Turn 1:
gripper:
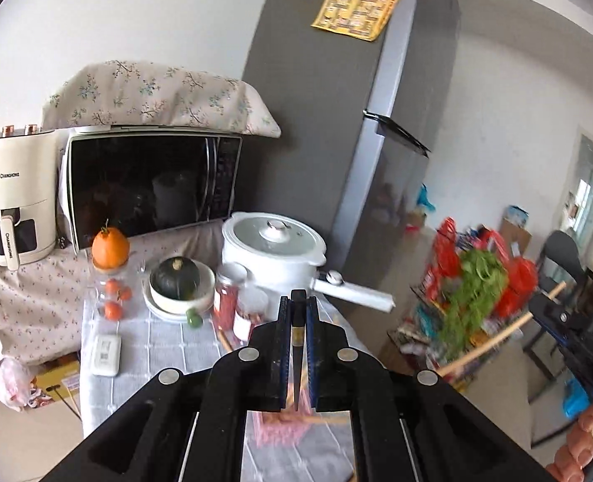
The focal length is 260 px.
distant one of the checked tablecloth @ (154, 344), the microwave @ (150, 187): the microwave
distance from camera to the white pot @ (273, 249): 53.5 centimeters
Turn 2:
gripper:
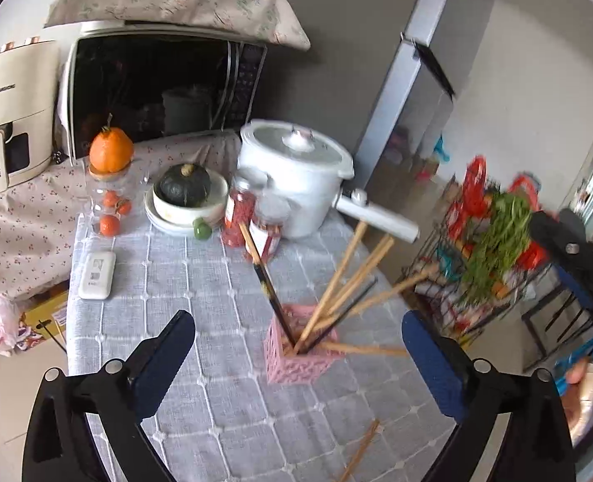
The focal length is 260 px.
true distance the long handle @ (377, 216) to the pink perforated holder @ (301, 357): 37.6 centimeters
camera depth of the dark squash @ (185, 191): 42.9 centimeters
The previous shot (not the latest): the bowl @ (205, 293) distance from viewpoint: 51.6 centimeters
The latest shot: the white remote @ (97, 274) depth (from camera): 31.7 centimeters
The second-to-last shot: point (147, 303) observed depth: 47.3 centimeters
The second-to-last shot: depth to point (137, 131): 42.6 centimeters
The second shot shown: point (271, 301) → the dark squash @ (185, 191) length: 28.0 centimeters
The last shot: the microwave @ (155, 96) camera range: 40.6 centimeters
